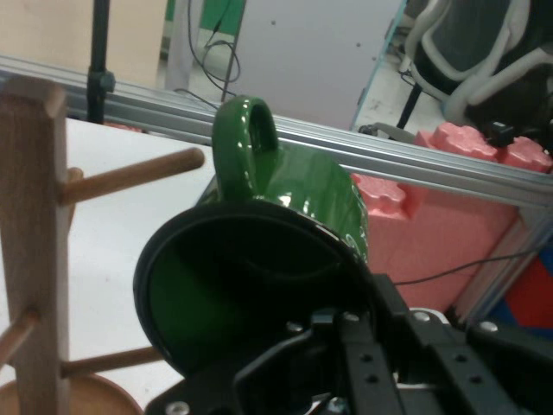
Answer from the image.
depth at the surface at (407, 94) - 2635 mm
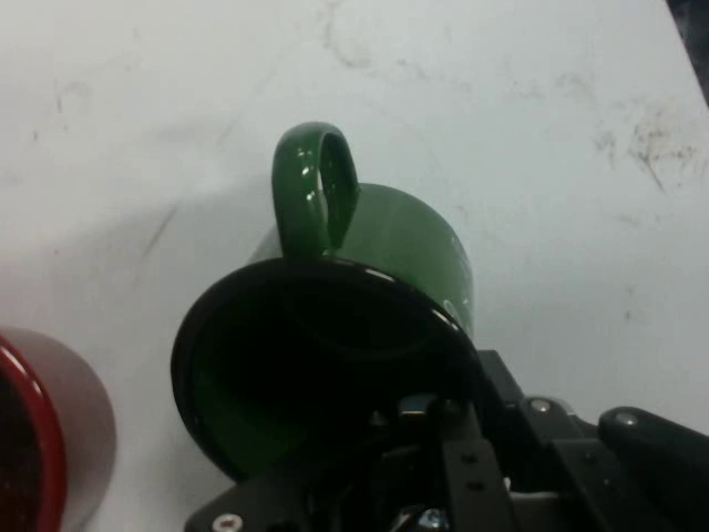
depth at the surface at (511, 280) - 275 mm
